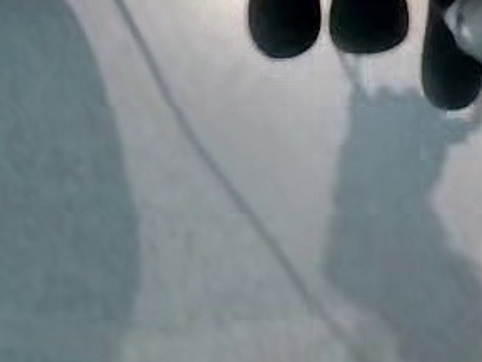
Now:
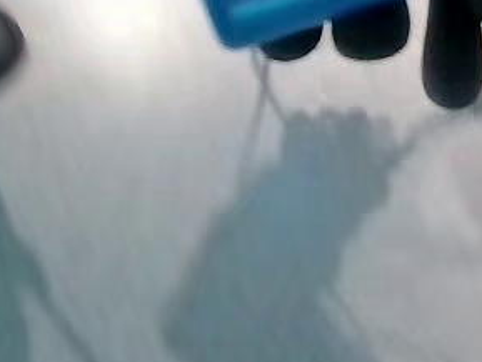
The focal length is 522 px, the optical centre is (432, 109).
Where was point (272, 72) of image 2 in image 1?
hidden
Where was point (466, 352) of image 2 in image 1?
out of view
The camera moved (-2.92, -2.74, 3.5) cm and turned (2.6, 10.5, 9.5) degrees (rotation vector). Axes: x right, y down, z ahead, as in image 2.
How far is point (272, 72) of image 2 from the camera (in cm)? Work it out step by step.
Same point in image 1: hidden, so can't triangulate
Depth ~ 38.9 cm
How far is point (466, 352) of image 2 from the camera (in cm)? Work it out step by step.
Same point in image 1: out of view, so can't triangulate
Depth ~ 41.4 cm
